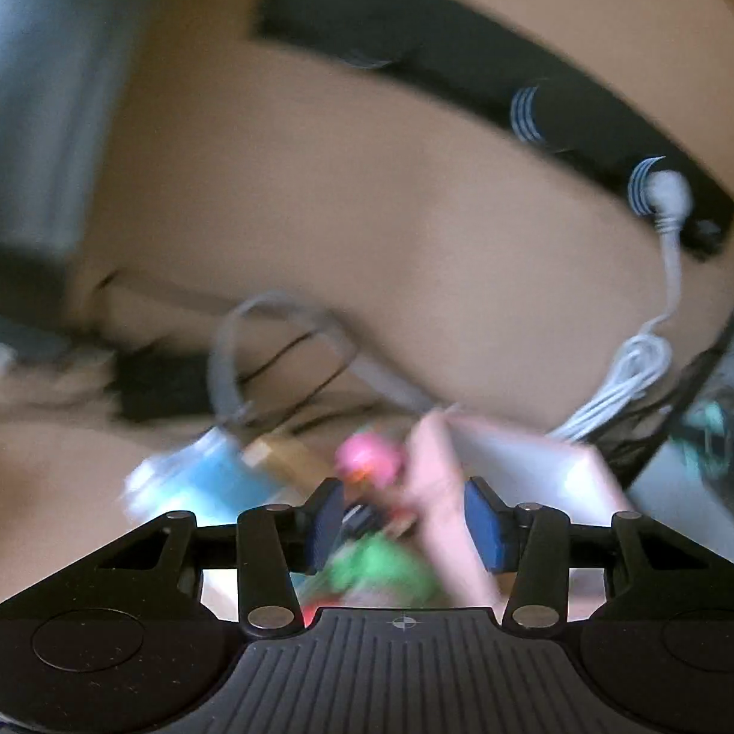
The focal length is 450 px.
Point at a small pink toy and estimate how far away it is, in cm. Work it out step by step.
Location: (366, 457)
Edges: (341, 444), (396, 479)
Apparent span = sqrt((396 - 341)^2 + (479 - 444)^2) = 65 px
True span ≈ 5.4 cm
Distance from the camera = focal length * true span / apparent span = 450 * 5.4 / 65 = 37.4 cm
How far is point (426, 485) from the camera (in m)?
0.340
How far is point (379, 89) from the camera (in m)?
0.292
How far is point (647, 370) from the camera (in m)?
0.421
